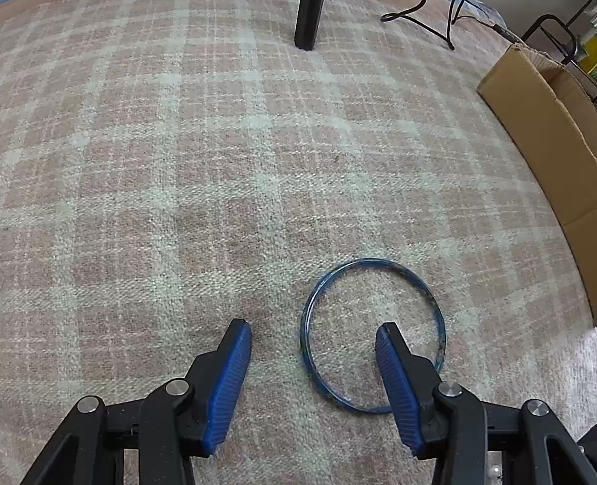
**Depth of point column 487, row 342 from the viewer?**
About 0.139 meters.

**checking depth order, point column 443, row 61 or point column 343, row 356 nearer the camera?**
Point column 343, row 356.

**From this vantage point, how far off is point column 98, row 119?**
About 0.131 meters.

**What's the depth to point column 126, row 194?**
About 0.123 meters.

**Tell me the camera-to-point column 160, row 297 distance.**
About 0.112 meters.

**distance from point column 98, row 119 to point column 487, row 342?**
About 0.239 meters.

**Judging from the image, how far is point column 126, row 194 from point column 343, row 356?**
About 0.117 meters.

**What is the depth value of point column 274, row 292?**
About 0.124 meters.

